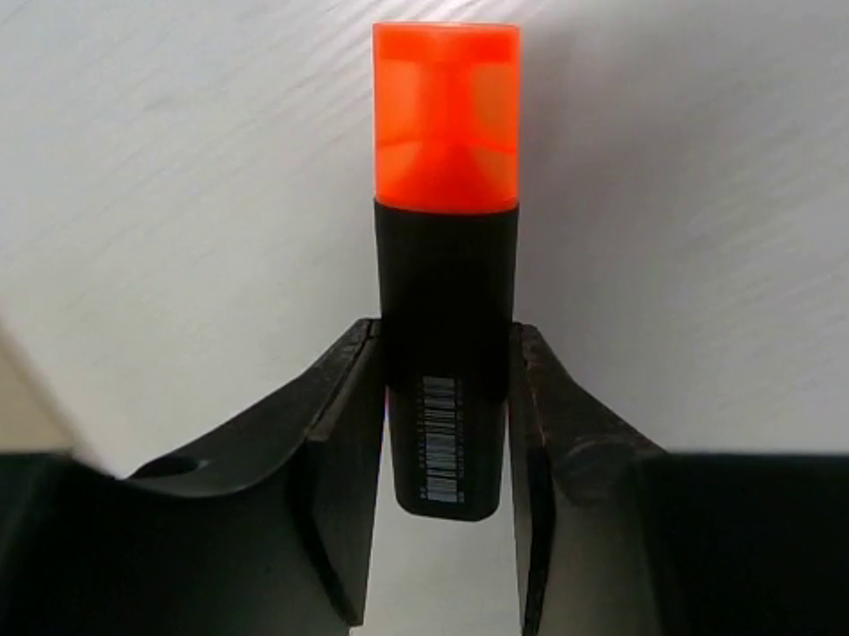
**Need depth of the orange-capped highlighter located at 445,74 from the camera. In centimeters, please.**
The depth is 11.6 centimeters.

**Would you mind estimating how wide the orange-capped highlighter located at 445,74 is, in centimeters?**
Looks like 2.5 centimeters.

